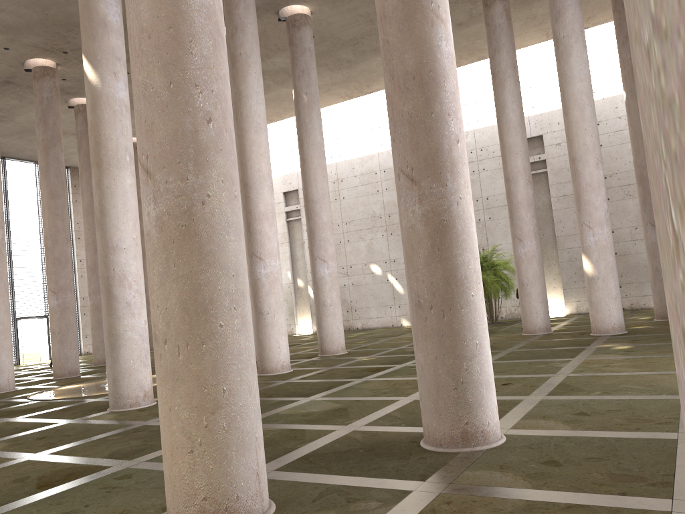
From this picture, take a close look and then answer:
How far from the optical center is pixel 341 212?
2892 centimetres

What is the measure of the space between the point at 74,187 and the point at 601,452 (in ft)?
109

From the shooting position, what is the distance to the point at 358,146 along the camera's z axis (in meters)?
28.5

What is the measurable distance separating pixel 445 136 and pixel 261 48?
53.0 ft

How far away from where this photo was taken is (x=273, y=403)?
32.3 feet

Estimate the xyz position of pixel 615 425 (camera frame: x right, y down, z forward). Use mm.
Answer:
(2861, 1768, 6210)

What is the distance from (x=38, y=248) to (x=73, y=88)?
39.0ft

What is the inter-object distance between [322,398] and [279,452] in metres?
3.33

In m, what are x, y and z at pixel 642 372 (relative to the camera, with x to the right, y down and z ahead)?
(4.64, 1.79, 9.18)

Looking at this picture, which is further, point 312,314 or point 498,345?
point 312,314

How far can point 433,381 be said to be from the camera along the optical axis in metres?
6.02

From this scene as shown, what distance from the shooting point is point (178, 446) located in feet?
14.6

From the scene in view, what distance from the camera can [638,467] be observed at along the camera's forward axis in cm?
485

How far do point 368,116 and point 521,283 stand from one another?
45.2 feet

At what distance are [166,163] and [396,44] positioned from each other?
2981mm

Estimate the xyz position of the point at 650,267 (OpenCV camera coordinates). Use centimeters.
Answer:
(910, 31, 1753)

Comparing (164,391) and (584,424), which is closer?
(164,391)

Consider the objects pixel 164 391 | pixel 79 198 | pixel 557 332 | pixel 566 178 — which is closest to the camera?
pixel 164 391

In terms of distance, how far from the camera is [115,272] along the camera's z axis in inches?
434

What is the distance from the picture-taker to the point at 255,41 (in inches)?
581

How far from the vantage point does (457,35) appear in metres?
21.2

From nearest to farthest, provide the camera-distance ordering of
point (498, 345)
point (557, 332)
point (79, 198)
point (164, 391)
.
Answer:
1. point (164, 391)
2. point (498, 345)
3. point (557, 332)
4. point (79, 198)

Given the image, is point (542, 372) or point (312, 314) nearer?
point (542, 372)
